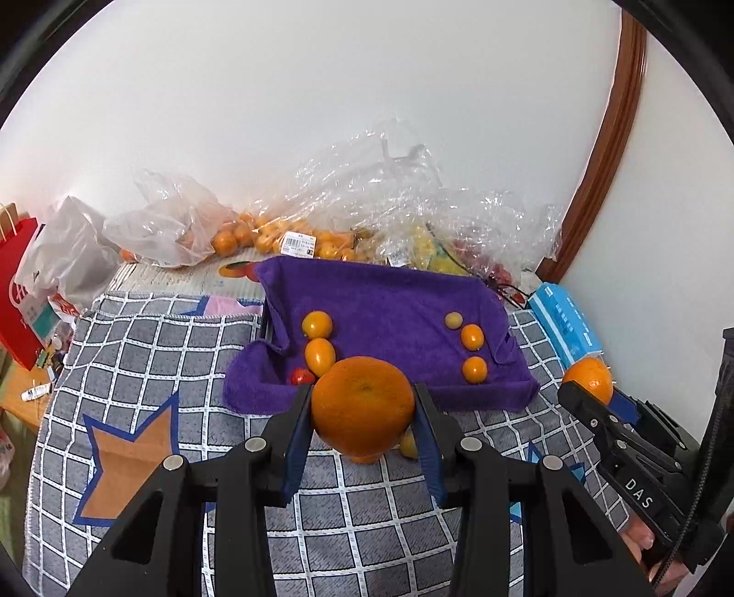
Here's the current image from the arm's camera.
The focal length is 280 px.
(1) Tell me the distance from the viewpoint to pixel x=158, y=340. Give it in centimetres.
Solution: 27.2 cm
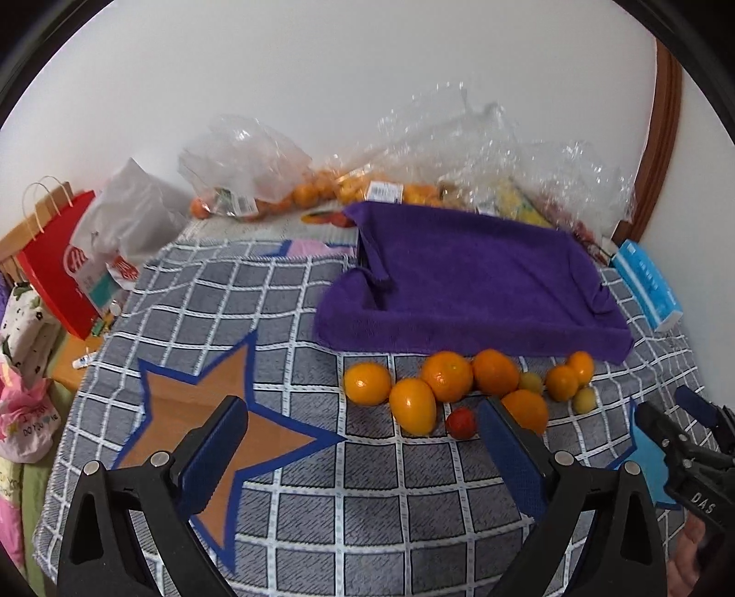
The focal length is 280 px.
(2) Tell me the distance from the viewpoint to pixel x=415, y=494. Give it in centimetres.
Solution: 15.6 cm
